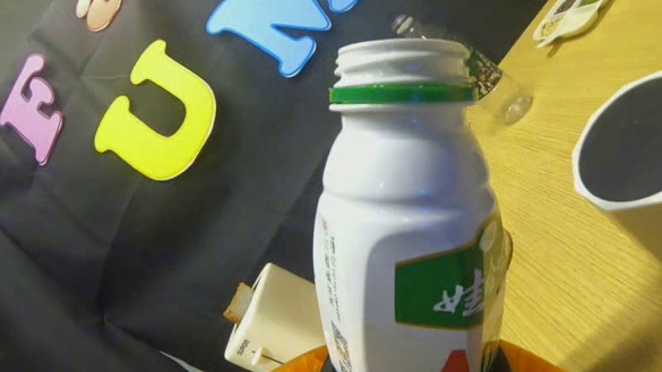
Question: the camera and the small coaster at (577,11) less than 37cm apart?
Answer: no

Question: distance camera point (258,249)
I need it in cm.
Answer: around 85.6cm

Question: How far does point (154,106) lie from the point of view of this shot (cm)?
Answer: around 80.3cm

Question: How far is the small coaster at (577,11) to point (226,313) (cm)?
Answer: around 83.8cm

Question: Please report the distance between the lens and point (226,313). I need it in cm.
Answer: around 53.7cm

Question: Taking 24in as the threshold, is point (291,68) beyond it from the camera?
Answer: yes

